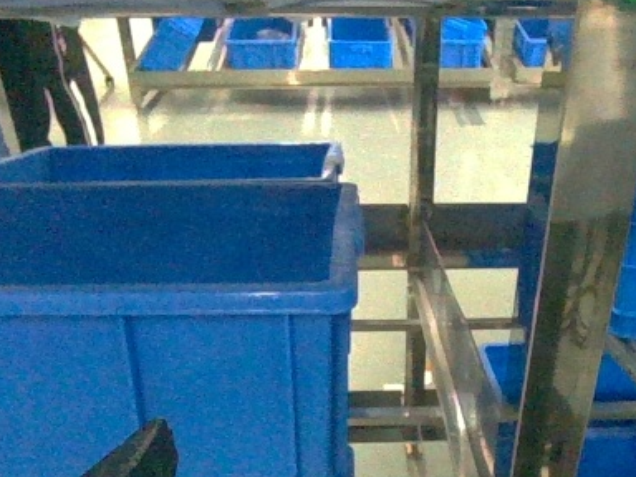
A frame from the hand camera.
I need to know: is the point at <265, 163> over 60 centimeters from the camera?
Yes.
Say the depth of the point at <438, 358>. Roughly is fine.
~78 centimeters.
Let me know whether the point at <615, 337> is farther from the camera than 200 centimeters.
No.
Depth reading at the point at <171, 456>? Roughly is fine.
~10 centimeters.
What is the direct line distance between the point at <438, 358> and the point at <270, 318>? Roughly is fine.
~42 centimeters.
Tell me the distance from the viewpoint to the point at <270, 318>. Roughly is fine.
~41 centimeters.
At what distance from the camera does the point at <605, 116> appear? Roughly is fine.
~26 centimeters.
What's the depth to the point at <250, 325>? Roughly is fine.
~42 centimeters.
